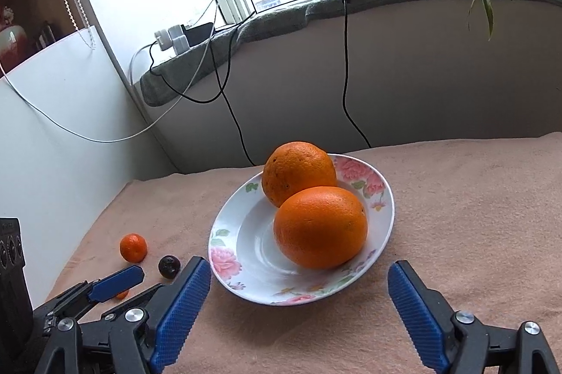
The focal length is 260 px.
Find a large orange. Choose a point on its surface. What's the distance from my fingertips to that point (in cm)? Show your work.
Where the fingertips would meet: at (299, 264), depth ≈ 12.9 cm
Large orange: at (320, 225), depth ≈ 17.8 cm
Forward = object depth - fingertip depth = 17.8 - 12.9 = 4.9 cm
Right of the fingertips ≈ 1.5 cm
Down from the fingertips ≈ -1.3 cm
Straight-line distance = √(forward² + right² + down²) = √(4.9² + 1.5² + (-1.3)²) = 5.3 cm
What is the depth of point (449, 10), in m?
0.275
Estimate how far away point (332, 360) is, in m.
0.158
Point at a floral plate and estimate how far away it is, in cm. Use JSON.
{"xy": [246, 260], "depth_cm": 23.9}
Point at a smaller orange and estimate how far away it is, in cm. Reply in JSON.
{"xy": [132, 246], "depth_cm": 30.0}
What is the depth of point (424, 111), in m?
0.396
